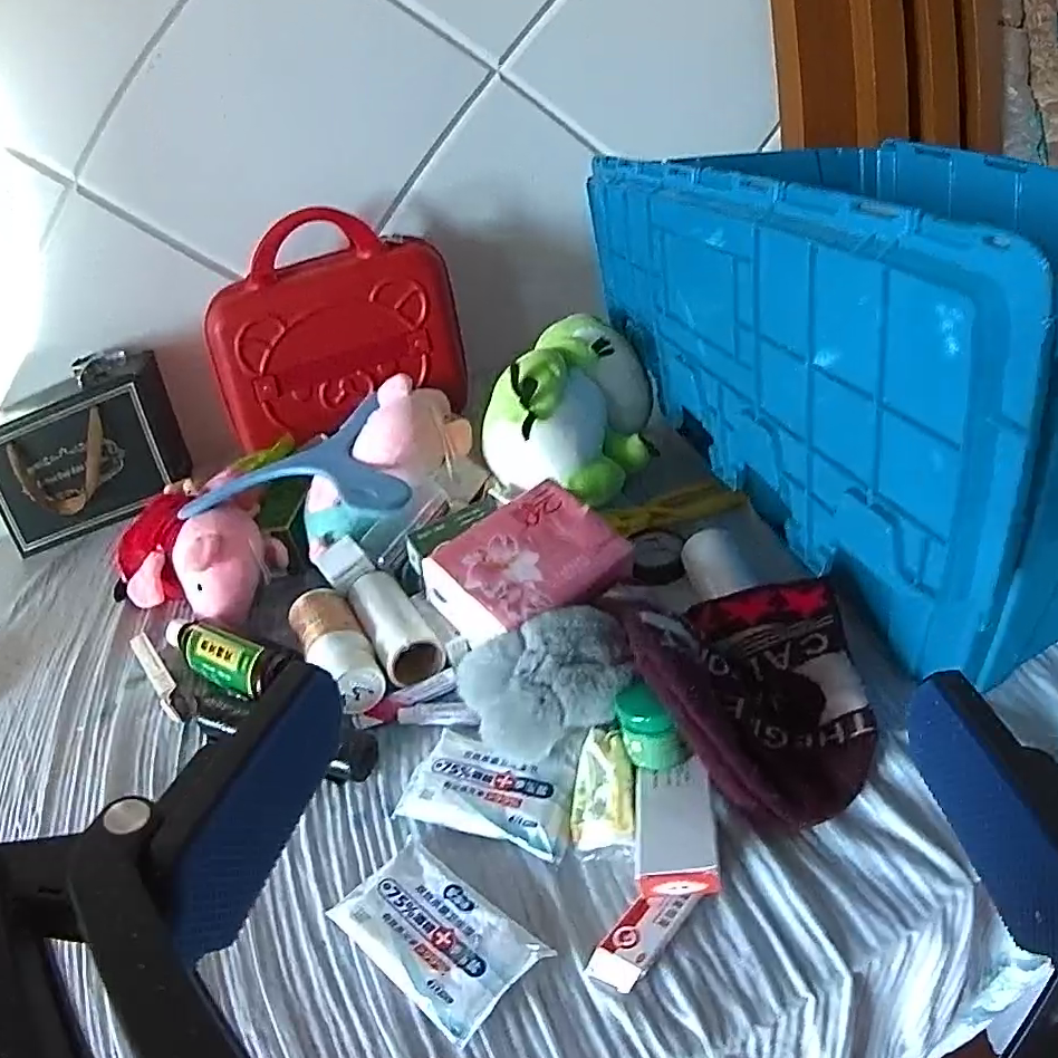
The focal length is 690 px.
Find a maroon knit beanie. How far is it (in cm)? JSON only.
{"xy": [770, 702], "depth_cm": 40.0}
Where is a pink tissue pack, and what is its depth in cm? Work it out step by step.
Position in the image: (525, 557)
Endpoints: (442, 611), (602, 519)
Size in the image = sqrt((602 - 442)**2 + (611 - 519)**2) = 185 px
Real size ~ 12.6 cm
Distance from the camera = focal length * real size / size in the image = 690 * 12.6 / 185 = 47.0 cm
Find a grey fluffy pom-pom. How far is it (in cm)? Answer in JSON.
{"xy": [547, 680], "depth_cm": 36.0}
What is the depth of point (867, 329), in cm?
31.3
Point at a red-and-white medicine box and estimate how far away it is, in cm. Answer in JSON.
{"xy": [675, 847], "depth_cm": 31.0}
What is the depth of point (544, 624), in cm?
38.0
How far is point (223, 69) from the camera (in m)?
0.654
